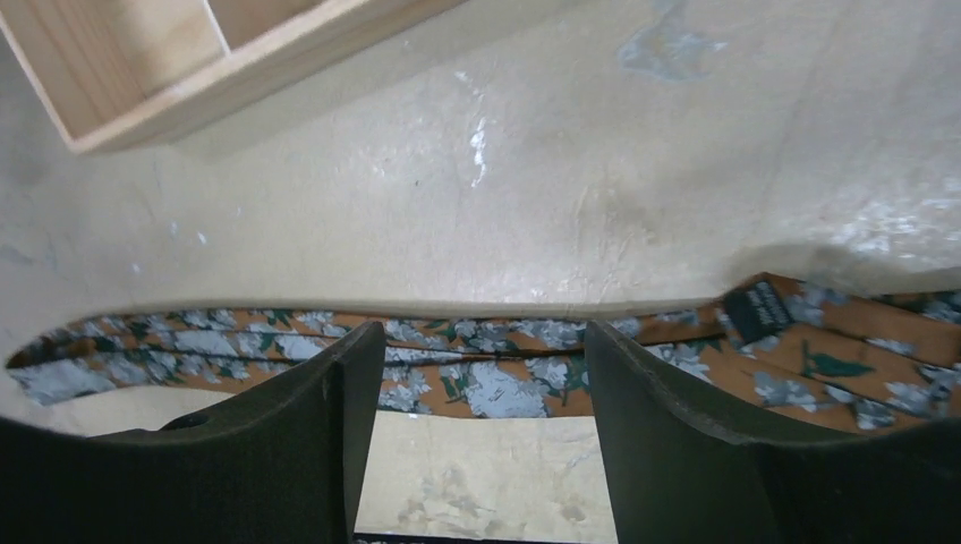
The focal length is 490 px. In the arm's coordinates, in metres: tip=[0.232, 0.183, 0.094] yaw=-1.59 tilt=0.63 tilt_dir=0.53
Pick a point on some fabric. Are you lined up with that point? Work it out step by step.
Fabric: pixel (839, 359)
Spot straight below the gripper: (552, 249)
Gap right in the picture ≈ 0.109 m
Gap up in the picture ≈ -0.018 m
Picture right, in the arm's axes = (cos(yaw), sin(yaw)) = (cos(-1.59), sin(-1.59)) = (-0.019, -1.000)
Picture up, in the arm's axes = (-sin(yaw), cos(yaw)) = (1.000, -0.019)
Move = gap right × picture right + gap up × picture up = 0.109 × (-0.019, -1.000) + (-0.018) × (1.000, -0.019) = (-0.020, -0.109) m
New position = tip + move = (0.232, 0.183) + (-0.020, -0.109) = (0.212, 0.074) m
Distance to move = √((-0.020)² + (-0.109)²) = 0.111 m
Lined up (within 0.02 m)? 0.111 ≥ 0.02, so no
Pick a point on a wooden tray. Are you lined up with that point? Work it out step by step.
Wooden tray: pixel (142, 67)
Spot straight below the gripper: (552, 249)
Gap right in the picture ≈ -0.220 m
Gap up in the picture ≈ 0.081 m
Picture right, in the arm's axes = (cos(yaw), sin(yaw)) = (cos(-1.59), sin(-1.59)) = (-0.019, -1.000)
Picture up, in the arm's axes = (-sin(yaw), cos(yaw)) = (1.000, -0.019)
Move = gap right × picture right + gap up × picture up = -0.220 × (-0.019, -1.000) + 0.081 × (1.000, -0.019) = (0.085, 0.218) m
New position = tip + move = (0.232, 0.183) + (0.085, 0.218) = (0.317, 0.401) m
Distance to move = √(0.085² + 0.218²) = 0.234 m
Lined up (within 0.02 m)? 0.234 ≥ 0.02, so no
